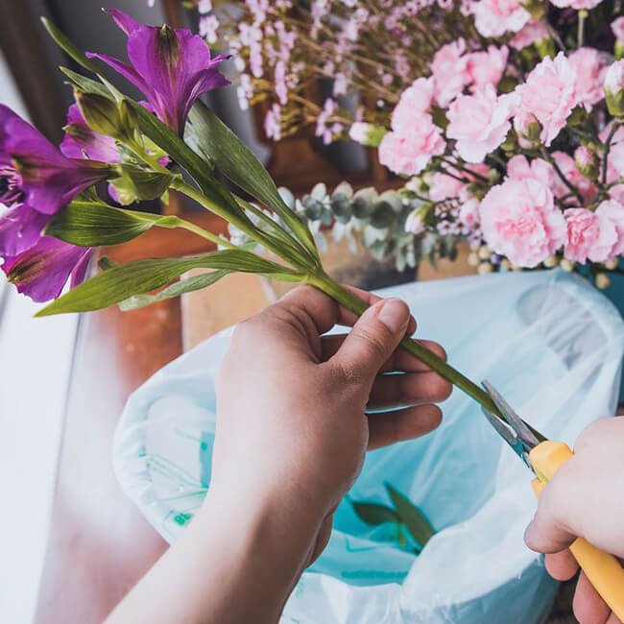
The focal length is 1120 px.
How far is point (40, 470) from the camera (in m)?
0.791
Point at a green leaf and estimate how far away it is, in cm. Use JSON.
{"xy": [156, 278], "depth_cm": 53.5}
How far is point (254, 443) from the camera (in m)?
0.534
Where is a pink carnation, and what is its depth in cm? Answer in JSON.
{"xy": [548, 95], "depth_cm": 60.7}
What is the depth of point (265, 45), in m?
0.843
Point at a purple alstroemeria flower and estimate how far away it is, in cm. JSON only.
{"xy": [166, 67], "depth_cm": 51.3}
